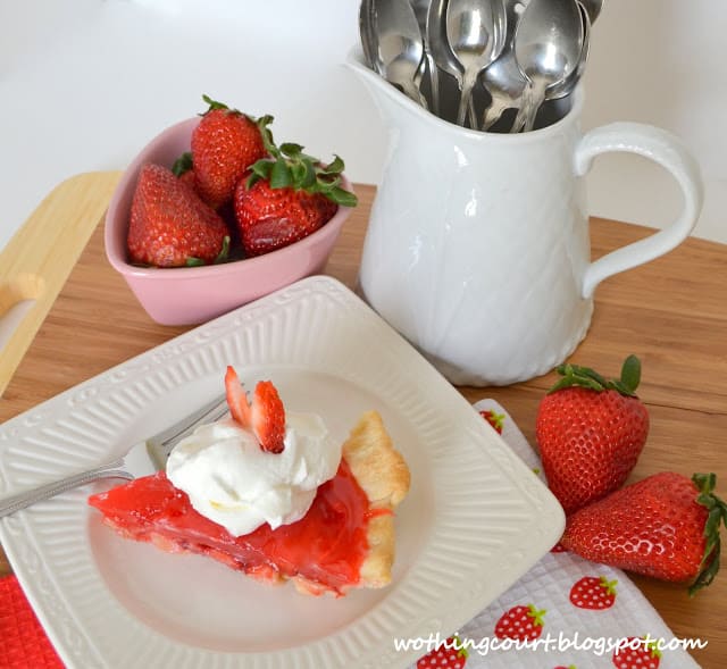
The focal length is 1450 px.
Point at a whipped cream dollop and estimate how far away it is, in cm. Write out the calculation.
Pixel: (253, 473)
Endpoints: (169, 479), (340, 459)
Apparent size = sqrt((340 - 169)^2 + (479 - 459)^2) = 172 px
Actual size: about 6.2 cm
Distance from the camera = focal length * actual size / apparent size = 1450 * 6.2 / 172 = 52.3 cm
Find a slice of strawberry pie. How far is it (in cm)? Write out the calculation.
Pixel: (273, 496)
Endpoints: (91, 496), (398, 503)
Apparent size = sqrt((398 - 91)^2 + (503 - 496)^2) = 307 px
Actual size: about 11.2 cm
Distance from the camera = focal length * actual size / apparent size = 1450 * 11.2 / 307 = 52.9 cm
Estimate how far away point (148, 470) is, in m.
0.560
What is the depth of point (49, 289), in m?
0.691
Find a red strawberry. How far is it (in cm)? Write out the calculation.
Pixel: (654, 528)
Endpoints: (565, 532), (726, 524)
Apparent size = sqrt((726 - 565)^2 + (532 - 524)^2) = 161 px
Actual size: about 5.9 cm
Distance from the camera = focal length * actual size / apparent size = 1450 * 5.9 / 161 = 53.1 cm
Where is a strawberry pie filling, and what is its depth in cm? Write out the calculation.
Pixel: (259, 549)
Endpoints: (89, 501), (368, 546)
Apparent size = sqrt((368 - 89)^2 + (546 - 501)^2) = 283 px
Actual size: about 10.4 cm
Distance from the camera = focal length * actual size / apparent size = 1450 * 10.4 / 283 = 53.3 cm
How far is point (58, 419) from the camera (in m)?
0.573
